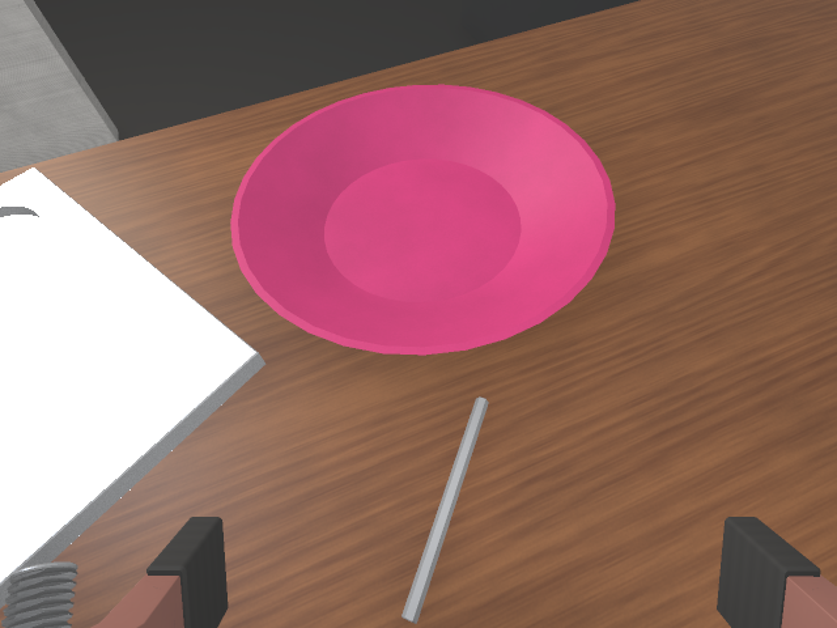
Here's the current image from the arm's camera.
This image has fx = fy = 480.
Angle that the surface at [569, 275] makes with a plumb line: 57°
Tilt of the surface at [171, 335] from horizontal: 0°
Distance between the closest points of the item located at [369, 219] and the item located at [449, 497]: 0.021 m
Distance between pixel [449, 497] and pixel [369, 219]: 0.127 m
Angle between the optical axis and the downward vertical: 34°
